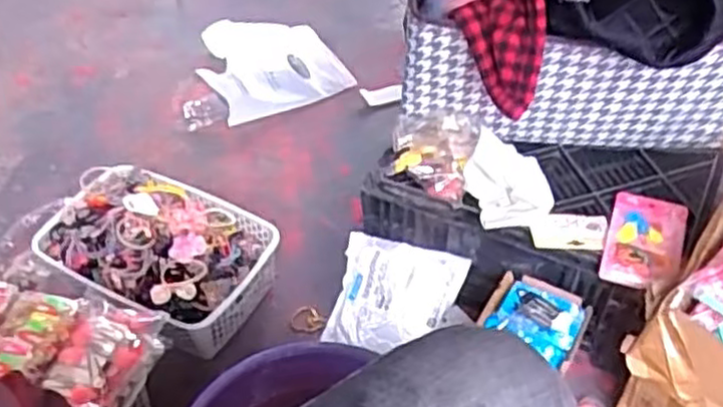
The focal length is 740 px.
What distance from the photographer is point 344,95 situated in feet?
4.407

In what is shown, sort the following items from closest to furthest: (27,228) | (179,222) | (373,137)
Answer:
(179,222) → (27,228) → (373,137)

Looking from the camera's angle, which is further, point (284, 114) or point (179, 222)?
point (284, 114)

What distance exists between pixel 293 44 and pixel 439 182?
62.6 centimetres

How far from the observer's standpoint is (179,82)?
1.400m

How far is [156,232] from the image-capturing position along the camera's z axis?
0.983 m

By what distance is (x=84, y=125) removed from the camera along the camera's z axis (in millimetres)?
1426

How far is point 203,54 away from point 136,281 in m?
0.641

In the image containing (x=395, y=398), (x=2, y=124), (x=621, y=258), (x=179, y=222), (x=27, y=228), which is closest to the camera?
(x=395, y=398)

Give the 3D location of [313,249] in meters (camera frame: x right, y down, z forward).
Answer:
(-0.072, 0.069, 1.113)

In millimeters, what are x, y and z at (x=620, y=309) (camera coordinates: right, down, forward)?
(298, 122, 850)

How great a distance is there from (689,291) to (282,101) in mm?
814

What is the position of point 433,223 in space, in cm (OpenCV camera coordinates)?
(8.7, 2.5, 90.4)

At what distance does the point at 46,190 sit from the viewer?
125.6 centimetres

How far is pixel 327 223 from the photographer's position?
1.147m

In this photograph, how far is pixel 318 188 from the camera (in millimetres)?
1206

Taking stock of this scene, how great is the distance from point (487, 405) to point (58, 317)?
2.016 feet

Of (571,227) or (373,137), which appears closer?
(571,227)

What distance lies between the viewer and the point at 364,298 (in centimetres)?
95.2

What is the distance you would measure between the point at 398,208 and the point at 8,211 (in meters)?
0.700

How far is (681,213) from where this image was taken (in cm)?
85.6

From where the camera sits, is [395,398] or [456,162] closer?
[395,398]

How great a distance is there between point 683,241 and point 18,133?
1.172 metres
